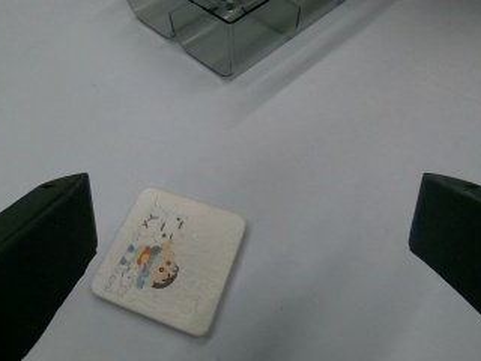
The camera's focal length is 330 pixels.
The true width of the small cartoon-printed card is 57 mm.
